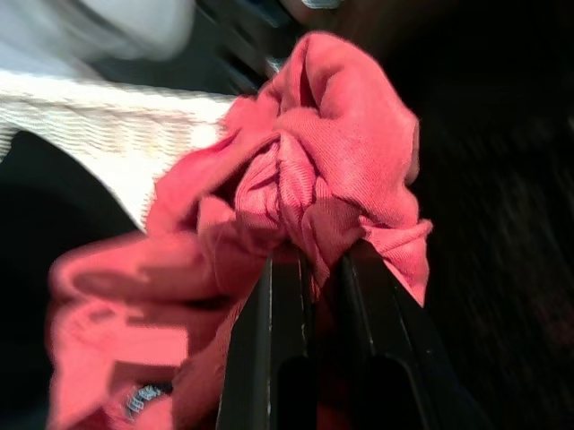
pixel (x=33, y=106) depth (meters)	0.191
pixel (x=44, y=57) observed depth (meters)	0.214
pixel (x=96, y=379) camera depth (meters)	0.156
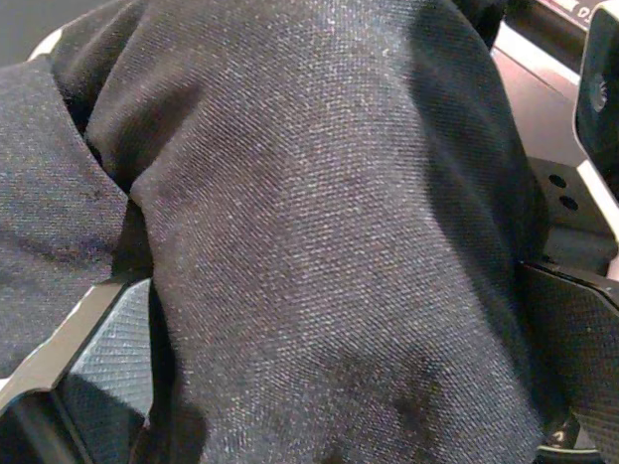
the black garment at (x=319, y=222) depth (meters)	0.078
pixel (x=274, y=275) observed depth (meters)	0.080
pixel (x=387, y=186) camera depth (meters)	0.081
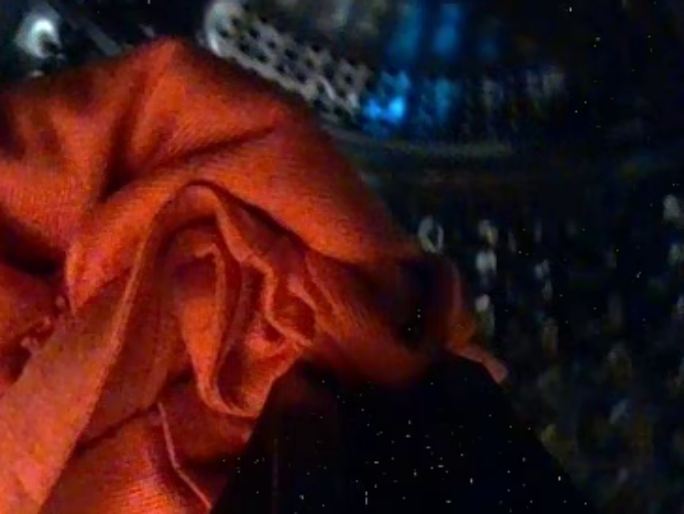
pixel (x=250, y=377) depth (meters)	0.099
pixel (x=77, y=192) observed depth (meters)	0.107
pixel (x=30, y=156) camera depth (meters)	0.107
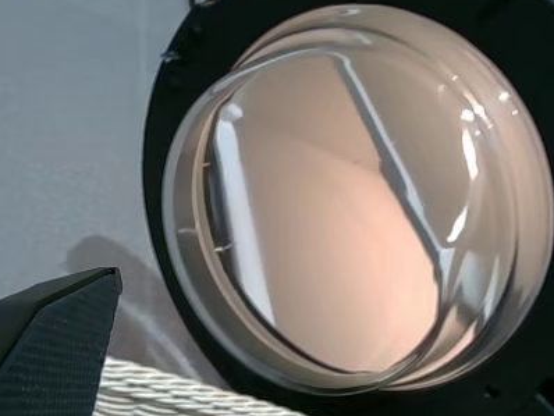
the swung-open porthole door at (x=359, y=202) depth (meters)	0.354
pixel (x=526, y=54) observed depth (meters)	0.301
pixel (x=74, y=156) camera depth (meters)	0.869
